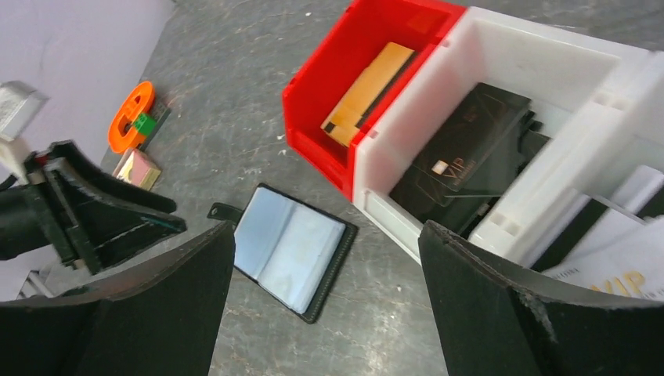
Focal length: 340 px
viewer distance to the white bin at (548, 71):
24 centimeters
less depth (the point at (322, 249) vs the point at (476, 66)):
The point at (476, 66)
the point at (128, 195) depth estimate:
35 centimeters
